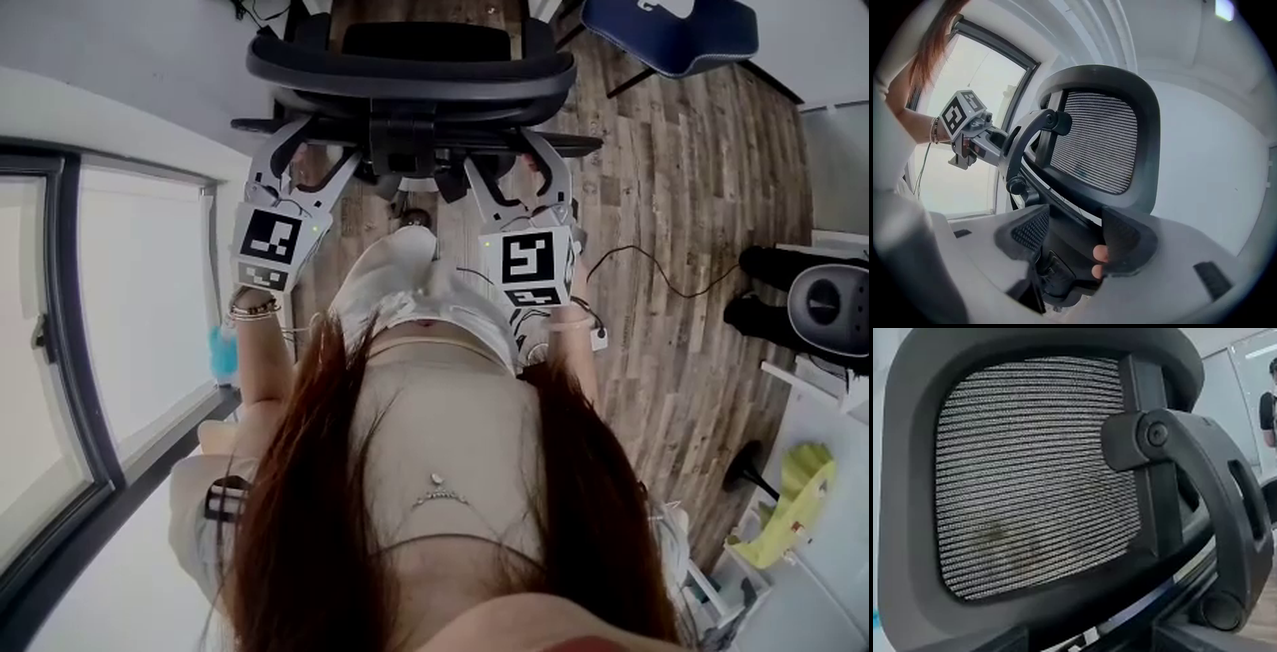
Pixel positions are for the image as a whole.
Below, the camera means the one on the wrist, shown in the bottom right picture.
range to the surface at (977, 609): 8 cm
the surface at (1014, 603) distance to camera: 9 cm
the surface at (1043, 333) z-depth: 10 cm
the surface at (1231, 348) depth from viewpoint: 209 cm
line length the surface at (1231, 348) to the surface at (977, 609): 322 cm
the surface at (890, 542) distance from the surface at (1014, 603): 6 cm
